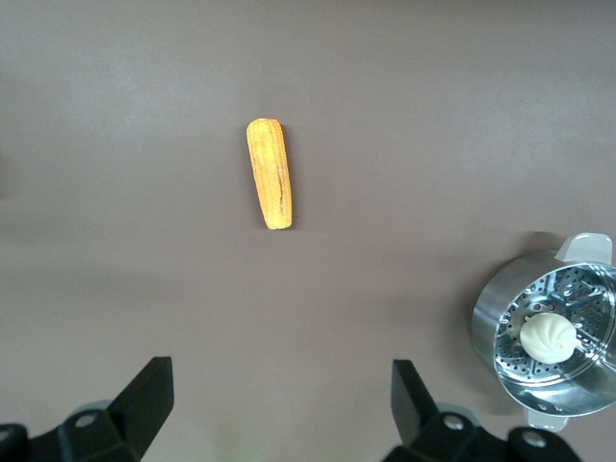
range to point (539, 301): 23 inches
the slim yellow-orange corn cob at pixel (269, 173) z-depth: 20 inches
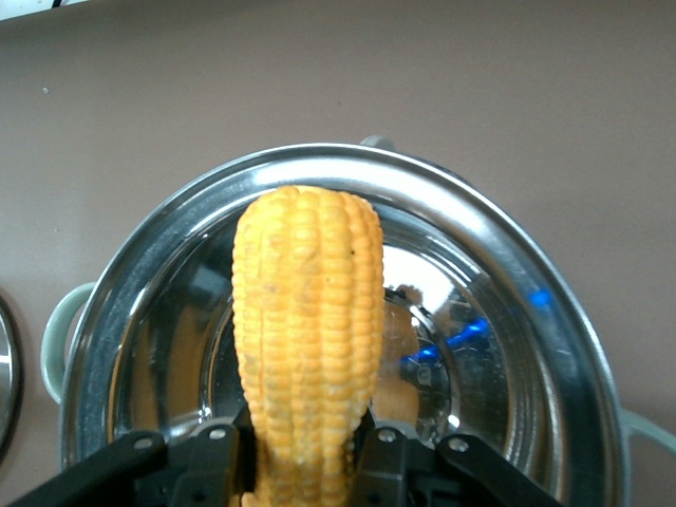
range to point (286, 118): 14 inches
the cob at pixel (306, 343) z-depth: 4 inches
